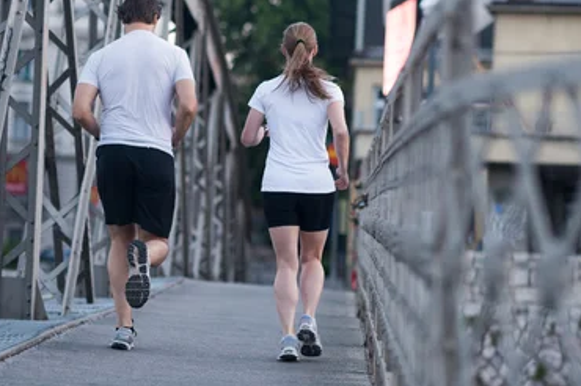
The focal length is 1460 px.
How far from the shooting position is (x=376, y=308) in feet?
23.1

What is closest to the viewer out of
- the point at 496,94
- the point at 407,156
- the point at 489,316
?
the point at 496,94

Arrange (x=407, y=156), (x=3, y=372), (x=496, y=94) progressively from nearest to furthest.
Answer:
1. (x=496, y=94)
2. (x=407, y=156)
3. (x=3, y=372)

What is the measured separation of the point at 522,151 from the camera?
2.64 meters

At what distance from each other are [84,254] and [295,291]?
3.05m

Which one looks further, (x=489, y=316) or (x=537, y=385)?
(x=537, y=385)

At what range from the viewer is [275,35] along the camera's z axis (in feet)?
148

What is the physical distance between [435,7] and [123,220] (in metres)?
4.59

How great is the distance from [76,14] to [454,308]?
26.9 ft

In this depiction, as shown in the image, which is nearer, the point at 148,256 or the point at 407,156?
the point at 407,156

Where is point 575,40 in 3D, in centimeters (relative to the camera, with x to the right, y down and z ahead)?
(716, -385, 3695)

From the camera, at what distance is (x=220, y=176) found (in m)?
29.7

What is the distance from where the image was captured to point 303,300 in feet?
25.8

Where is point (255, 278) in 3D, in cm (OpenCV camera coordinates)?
(-124, 300, 5117)

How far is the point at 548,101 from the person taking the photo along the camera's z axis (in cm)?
263

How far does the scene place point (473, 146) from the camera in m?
2.97

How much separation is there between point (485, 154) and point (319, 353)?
4.63 metres

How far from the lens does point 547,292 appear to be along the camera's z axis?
96.1 inches

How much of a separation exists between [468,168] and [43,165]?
6.18 m

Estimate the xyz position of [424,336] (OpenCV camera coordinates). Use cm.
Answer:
(31, 33, 337)

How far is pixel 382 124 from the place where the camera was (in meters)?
8.21

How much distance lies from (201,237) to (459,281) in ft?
66.0
